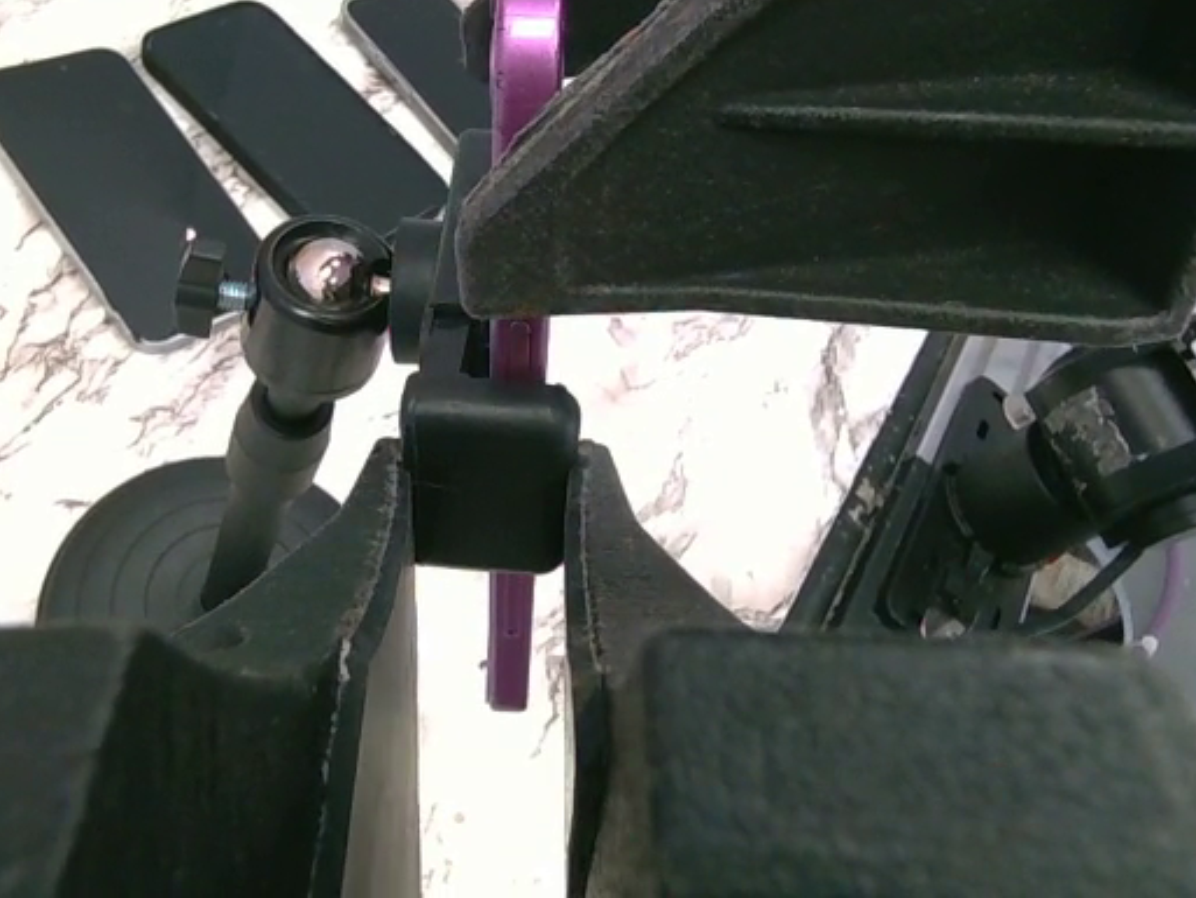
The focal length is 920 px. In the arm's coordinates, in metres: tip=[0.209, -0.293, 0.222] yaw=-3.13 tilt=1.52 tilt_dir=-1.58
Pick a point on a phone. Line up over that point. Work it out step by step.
Phone: at (108, 169)
Where the gripper would land: (502, 465)
Gap right in the image ≈ -0.111 m
Gap up in the image ≈ 0.212 m
Image right, in the arm's axes = (cos(yaw), sin(yaw)) = (cos(-3.13), sin(-3.13)) = (-1.000, -0.012)
Image up, in the arm's axes = (-sin(yaw), cos(yaw)) = (0.012, -1.000)
Move = gap right × image right + gap up × image up = -0.111 × (-1.000, -0.012) + 0.212 × (0.012, -1.000) = (0.114, -0.211) m
Target = tip + move = (0.209, -0.293) + (0.114, -0.211) = (0.323, -0.504) m
Distance to move = √(0.114² + (-0.211)²) = 0.240 m
Lined up before moving (within 0.02 m)? 0.240 ≥ 0.02, so no
